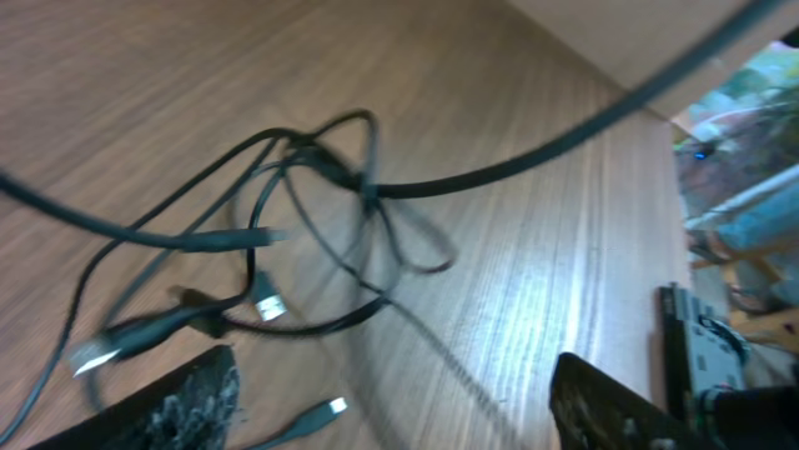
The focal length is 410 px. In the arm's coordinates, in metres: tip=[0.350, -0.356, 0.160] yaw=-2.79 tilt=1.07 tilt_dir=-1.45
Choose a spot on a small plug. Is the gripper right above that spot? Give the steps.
Small plug: pixel (265, 295)
Spot straight below the gripper: (282, 435)
Offset right in the image ≈ -0.024 m
Offset up in the image ≈ 0.080 m
Image right, in the arm's axes = (cos(yaw), sin(yaw)) = (cos(-2.79), sin(-2.79)) = (-0.939, -0.344)
Image up, in the arm's axes = (-sin(yaw), cos(yaw)) = (0.344, -0.939)
Move = offset right × image right + offset up × image up = -0.024 × (-0.939, -0.344) + 0.080 × (0.344, -0.939) = (0.050, -0.067) m
Goal = tip + move = (0.350, -0.356) + (0.050, -0.067) = (0.400, -0.423) m
Length of the move = √(0.050² + (-0.067)²) = 0.084 m
Lined up (within 0.02 m)? 0.084 ≥ 0.02, so no
